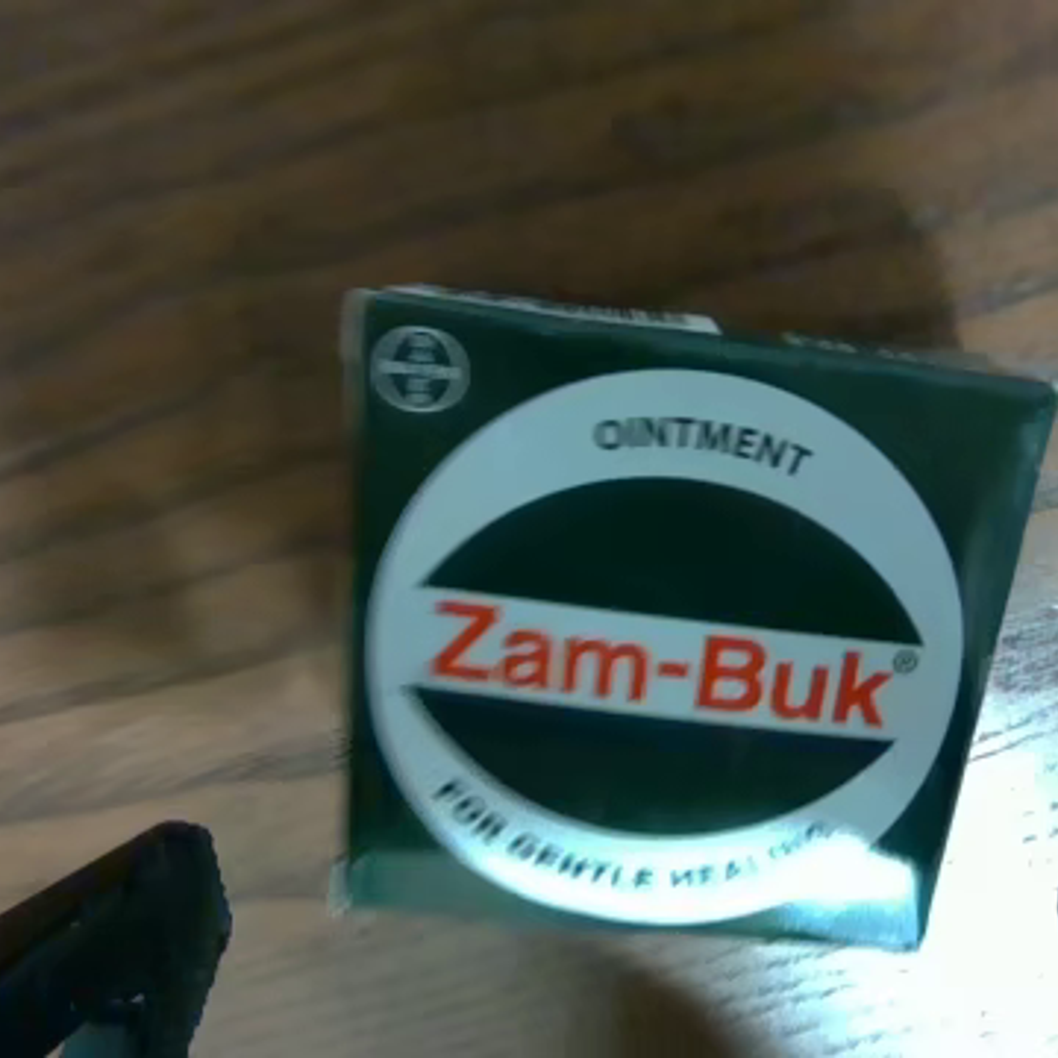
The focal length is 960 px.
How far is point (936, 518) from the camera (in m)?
0.086
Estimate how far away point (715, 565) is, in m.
0.086
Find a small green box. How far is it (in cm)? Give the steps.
Position in the image: (692, 515)
Opposite edges: (355, 595), (993, 643)
Span in the image = sqrt((993 - 355)^2 + (643 - 595)^2) = 640 px
Real span ≈ 6.0 cm
Distance from the camera = focal length * real span / span in the image = 960 * 6.0 / 640 = 9.0 cm
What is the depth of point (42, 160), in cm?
10.9
